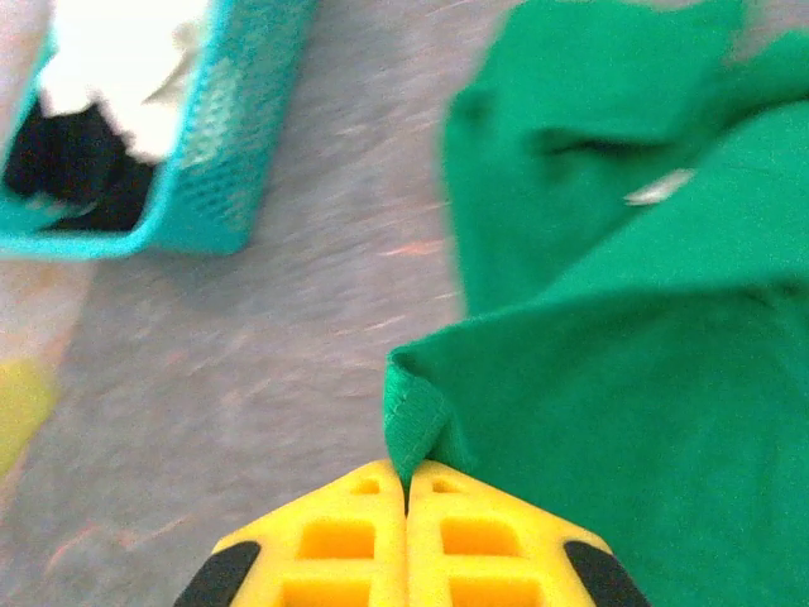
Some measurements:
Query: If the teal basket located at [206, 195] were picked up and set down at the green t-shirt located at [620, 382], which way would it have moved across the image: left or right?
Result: Right
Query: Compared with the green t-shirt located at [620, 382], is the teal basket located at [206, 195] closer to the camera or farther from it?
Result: Farther
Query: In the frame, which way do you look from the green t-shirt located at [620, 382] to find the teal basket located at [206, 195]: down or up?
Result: Up
